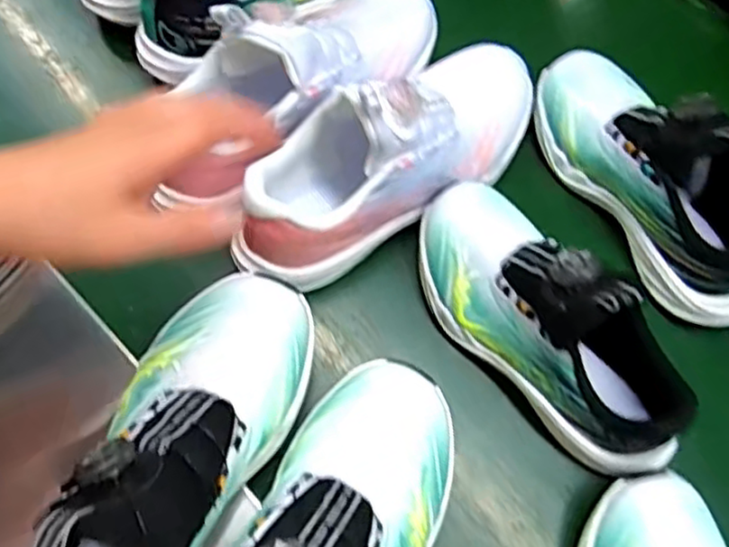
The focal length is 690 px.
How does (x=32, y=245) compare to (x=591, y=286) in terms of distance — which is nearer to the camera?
(x=32, y=245)

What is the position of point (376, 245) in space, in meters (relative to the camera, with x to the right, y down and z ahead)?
(0.009, -0.021, 0.505)

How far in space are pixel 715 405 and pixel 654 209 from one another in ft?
0.518

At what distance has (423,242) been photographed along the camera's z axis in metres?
0.492

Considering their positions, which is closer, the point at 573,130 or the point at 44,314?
the point at 573,130

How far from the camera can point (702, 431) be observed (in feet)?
1.674

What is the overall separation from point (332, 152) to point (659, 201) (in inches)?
8.86

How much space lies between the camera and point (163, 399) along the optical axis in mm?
383

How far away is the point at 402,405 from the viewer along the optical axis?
409 millimetres

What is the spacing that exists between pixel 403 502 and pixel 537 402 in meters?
0.131

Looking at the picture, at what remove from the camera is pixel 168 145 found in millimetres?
291

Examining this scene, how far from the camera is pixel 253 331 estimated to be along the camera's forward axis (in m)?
0.408

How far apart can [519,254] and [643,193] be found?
0.098 meters

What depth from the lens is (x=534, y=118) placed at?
20.89 inches

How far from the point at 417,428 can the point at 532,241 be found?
0.149 m

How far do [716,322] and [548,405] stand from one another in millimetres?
141

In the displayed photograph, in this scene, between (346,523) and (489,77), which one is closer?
(346,523)

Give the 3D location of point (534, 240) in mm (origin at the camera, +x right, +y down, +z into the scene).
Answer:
(113, -22, 462)

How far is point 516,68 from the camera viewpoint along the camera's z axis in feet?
1.727

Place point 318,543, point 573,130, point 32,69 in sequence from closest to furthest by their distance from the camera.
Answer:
point 318,543
point 573,130
point 32,69

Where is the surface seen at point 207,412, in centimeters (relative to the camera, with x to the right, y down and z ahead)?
(-8.4, 7.4, 36.8)

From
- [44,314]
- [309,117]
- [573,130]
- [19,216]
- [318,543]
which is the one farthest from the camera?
[44,314]

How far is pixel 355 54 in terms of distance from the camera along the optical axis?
0.498 m
